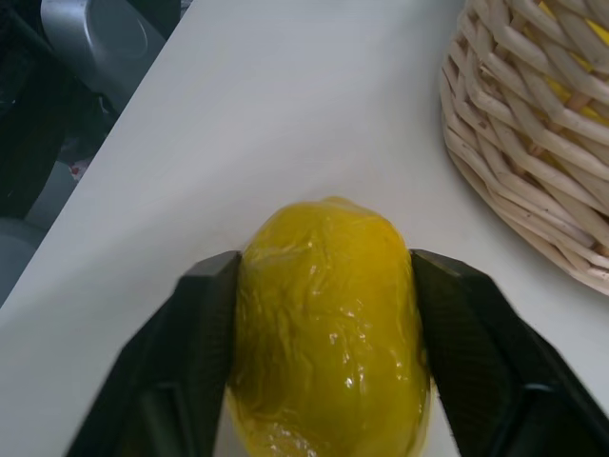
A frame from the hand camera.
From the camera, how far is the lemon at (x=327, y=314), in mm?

roughly 73 millimetres

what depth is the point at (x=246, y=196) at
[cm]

roughly 15.2 centimetres

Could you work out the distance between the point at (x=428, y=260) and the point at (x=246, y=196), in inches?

roughly 3.4 inches

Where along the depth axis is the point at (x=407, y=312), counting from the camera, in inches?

roughly 3.2 inches

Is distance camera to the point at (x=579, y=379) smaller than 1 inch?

no

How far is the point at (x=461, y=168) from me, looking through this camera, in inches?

roughly 5.9 inches

